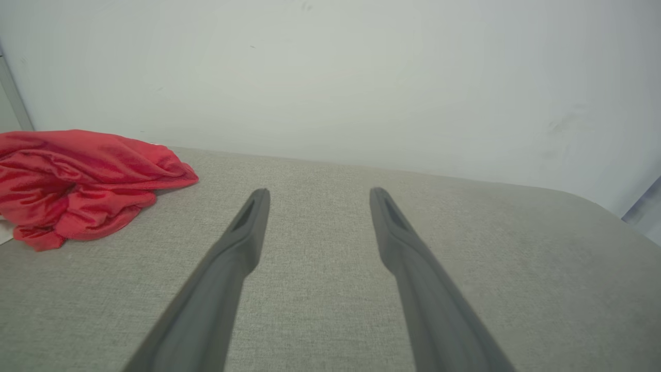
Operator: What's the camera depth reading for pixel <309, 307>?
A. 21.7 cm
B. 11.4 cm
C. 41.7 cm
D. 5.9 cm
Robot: A
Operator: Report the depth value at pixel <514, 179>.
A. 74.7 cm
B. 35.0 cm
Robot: A
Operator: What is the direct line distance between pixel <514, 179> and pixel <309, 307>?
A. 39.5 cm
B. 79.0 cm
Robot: B
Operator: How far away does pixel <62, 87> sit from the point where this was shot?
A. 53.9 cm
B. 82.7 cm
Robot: A
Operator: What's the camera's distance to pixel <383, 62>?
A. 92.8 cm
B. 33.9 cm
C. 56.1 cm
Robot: C
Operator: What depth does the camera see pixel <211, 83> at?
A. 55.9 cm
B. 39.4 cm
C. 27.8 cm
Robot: A
